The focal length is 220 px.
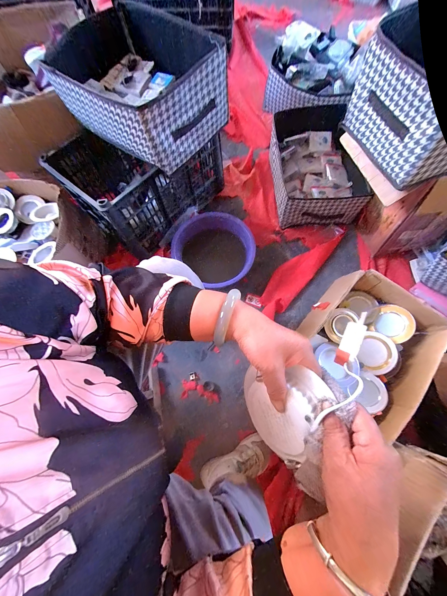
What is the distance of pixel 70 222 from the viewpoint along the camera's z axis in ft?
2.384

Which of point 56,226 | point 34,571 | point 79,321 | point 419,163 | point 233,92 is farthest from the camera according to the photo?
point 233,92

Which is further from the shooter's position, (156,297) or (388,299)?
(388,299)

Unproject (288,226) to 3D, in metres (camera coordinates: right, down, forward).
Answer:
(0.265, -0.290, 0.907)

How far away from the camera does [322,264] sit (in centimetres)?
87.9

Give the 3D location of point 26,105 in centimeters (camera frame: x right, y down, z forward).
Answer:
(-58.0, -56.7, 65.9)

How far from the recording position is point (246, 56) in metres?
1.271

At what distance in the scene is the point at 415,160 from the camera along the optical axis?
48.1cm

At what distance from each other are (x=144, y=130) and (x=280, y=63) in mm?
884

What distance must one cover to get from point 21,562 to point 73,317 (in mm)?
171

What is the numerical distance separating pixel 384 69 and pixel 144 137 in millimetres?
547

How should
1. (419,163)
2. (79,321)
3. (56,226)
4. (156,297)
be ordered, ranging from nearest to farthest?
(79,321), (156,297), (419,163), (56,226)

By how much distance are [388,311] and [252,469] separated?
55.5cm

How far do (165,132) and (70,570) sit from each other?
709mm

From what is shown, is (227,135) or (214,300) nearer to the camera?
(214,300)

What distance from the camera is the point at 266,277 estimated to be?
33.52 inches

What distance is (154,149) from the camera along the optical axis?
0.566 meters

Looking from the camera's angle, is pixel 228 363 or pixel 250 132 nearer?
pixel 228 363

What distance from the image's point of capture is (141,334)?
0.287 meters

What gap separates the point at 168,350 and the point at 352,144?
89.5cm

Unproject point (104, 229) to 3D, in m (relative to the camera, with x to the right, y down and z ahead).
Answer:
(-0.401, -0.229, 0.752)

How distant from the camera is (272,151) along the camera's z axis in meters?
0.883

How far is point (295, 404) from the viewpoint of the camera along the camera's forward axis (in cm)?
24.4
